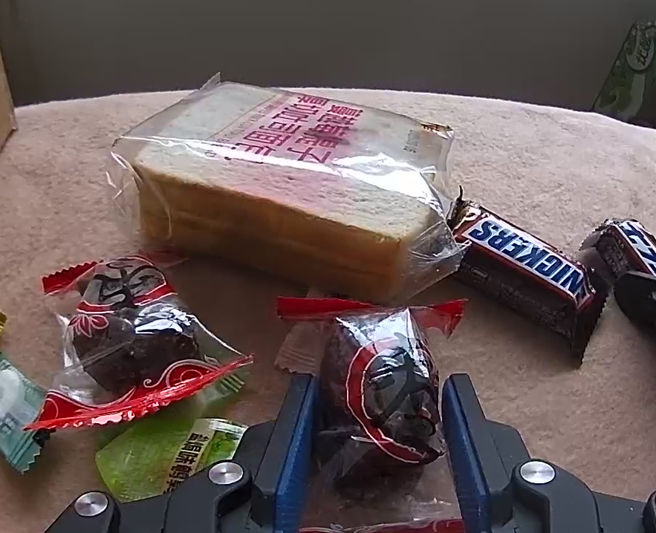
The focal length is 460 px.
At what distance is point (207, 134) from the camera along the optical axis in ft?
0.495

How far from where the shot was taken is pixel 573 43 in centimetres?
68.8

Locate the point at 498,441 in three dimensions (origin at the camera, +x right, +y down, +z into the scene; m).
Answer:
(0.035, 0.037, 0.085)

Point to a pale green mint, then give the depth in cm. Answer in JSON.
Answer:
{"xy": [4, 407], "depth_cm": 11.0}

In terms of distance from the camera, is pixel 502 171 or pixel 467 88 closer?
pixel 502 171

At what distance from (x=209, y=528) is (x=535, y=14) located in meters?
0.830

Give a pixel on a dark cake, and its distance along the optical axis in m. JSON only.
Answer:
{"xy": [383, 400], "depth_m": 0.102}

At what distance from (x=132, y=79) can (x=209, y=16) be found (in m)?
0.158

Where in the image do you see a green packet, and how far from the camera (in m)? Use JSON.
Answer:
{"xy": [168, 452], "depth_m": 0.108}

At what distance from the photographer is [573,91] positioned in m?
0.779

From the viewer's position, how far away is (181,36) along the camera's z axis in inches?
23.29

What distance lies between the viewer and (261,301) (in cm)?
15.5

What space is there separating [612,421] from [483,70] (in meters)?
0.730

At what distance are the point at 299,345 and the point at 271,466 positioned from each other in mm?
63

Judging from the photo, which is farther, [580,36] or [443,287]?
[580,36]

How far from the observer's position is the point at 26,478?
10.4 centimetres

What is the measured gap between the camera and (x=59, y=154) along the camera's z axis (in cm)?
19.2

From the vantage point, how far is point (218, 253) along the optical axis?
155 mm

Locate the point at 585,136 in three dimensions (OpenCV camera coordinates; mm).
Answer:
(172, -90, 265)

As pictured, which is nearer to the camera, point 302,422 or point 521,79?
point 302,422
